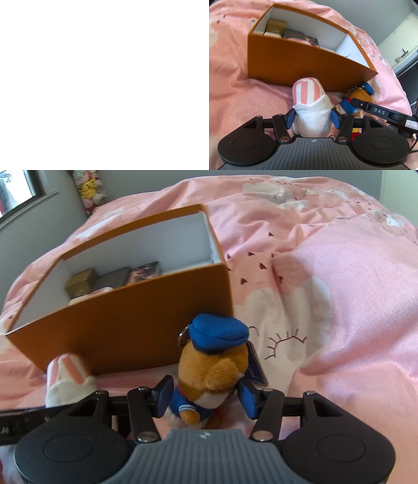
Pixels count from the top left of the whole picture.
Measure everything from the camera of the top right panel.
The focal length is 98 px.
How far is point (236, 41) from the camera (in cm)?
16.6
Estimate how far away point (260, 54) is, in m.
0.12
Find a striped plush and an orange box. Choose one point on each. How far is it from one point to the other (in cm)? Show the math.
Striped plush: pixel (309, 99), depth ≈ 13.1 cm
Orange box: pixel (292, 61), depth ≈ 15.0 cm
Gap in the image plane ≈ 6.4 cm
Depth gap = 15.0 − 13.1 = 1.9 cm
Total distance = √(gap in the image plane² + depth gap²) = √(6.4² + 1.9²) = 6.7 cm
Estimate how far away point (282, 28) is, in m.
0.24
